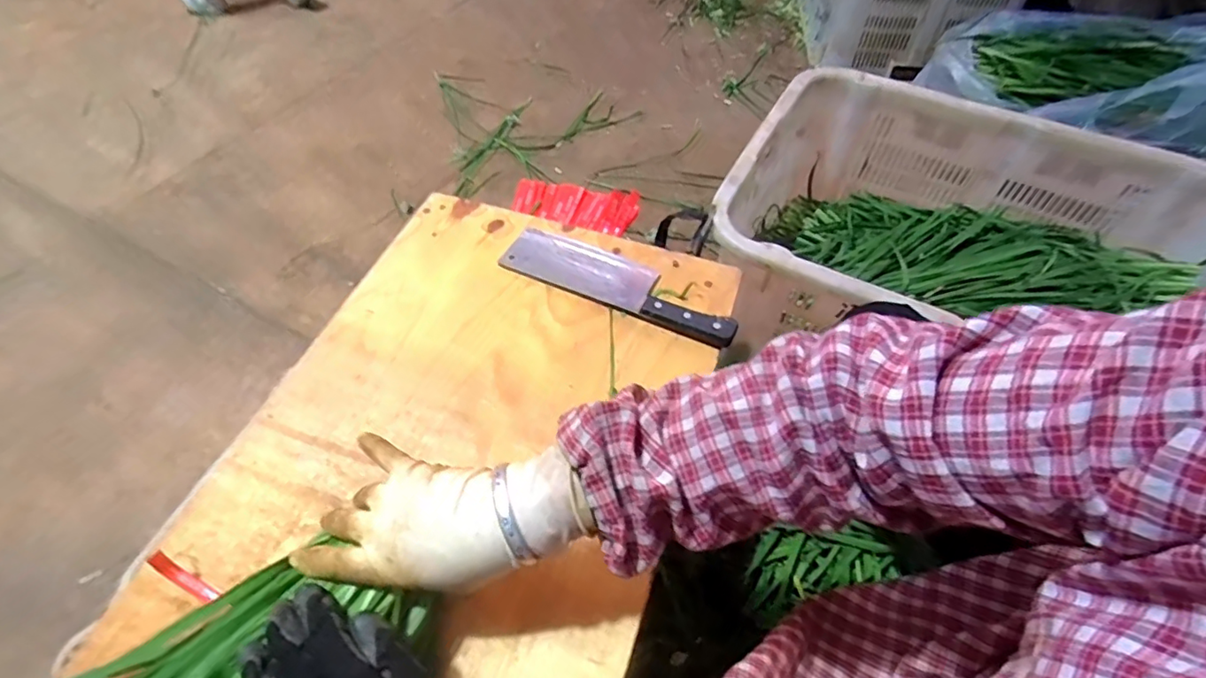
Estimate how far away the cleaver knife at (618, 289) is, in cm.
62.8
